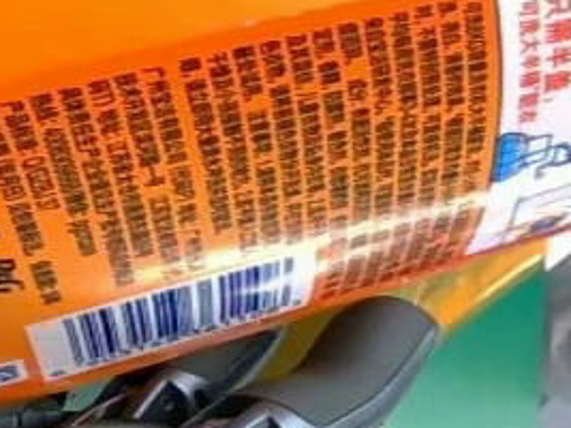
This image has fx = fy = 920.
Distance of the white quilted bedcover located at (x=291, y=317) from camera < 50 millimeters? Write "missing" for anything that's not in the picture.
missing

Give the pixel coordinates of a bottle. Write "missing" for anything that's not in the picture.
(x=281, y=28)

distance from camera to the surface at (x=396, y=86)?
The depth is 117 millimeters.

